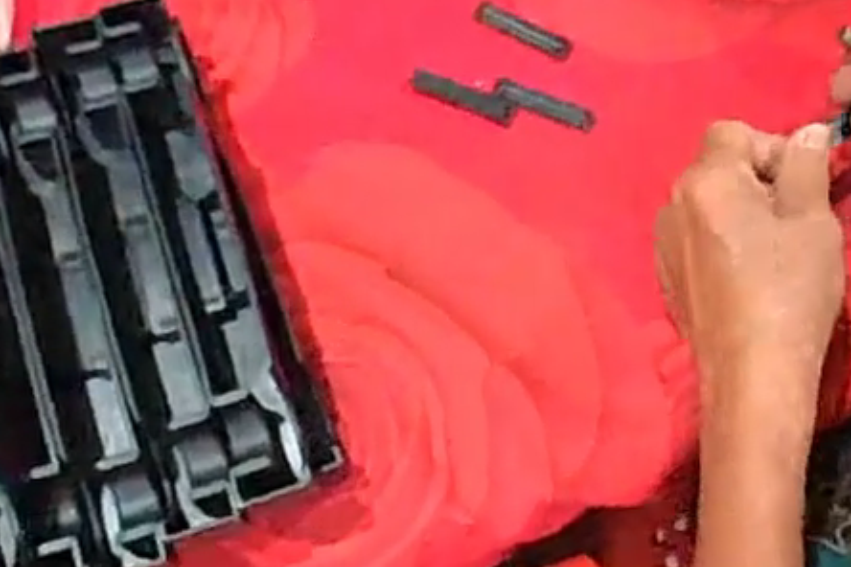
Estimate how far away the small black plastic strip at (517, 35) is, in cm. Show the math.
Edges: (475, 9), (570, 54)
True size ≈ 4.6 cm
Apparent size = √((570 - 475)² + (54 - 9)²) = 105 px
Focal length ≈ 1120 px
Distance from the camera = focal length · true size / apparent size = 1120 · 4.6 / 105 = 49.1 cm
